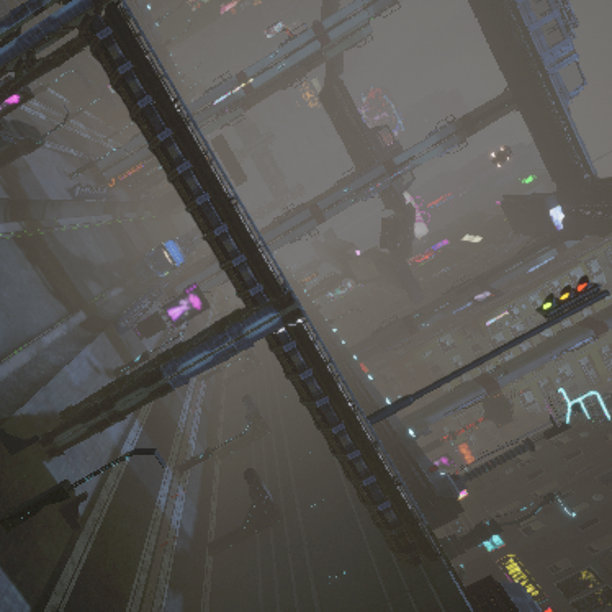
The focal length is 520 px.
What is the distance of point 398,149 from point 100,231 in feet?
128

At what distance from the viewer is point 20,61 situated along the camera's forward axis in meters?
18.3

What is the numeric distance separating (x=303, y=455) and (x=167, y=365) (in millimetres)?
19415

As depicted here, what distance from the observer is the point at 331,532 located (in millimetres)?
28454

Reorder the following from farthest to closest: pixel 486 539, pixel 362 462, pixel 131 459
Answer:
1. pixel 486 539
2. pixel 131 459
3. pixel 362 462

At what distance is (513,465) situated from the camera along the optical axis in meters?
41.7

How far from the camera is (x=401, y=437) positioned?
34.4 meters

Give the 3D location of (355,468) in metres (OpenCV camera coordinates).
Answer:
(1.93, 6.84, 22.49)

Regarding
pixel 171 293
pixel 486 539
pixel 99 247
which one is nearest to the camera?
pixel 486 539

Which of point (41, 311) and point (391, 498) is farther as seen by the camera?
point (41, 311)

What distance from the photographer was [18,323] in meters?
25.7

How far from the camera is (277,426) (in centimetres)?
4343

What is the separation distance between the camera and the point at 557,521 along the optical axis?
35310 millimetres

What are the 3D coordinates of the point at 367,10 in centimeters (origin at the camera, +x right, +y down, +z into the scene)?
(575, -2961, 5353)

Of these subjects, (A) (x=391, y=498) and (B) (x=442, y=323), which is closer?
(A) (x=391, y=498)

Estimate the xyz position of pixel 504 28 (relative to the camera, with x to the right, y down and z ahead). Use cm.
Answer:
(1789, -2563, 5100)

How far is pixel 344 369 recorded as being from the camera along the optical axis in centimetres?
4941

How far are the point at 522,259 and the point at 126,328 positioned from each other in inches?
1710

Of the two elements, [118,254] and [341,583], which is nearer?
[341,583]

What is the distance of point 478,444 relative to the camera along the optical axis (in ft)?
258

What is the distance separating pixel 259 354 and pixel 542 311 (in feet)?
153

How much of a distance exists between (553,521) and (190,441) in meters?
24.6

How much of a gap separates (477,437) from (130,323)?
58.0m
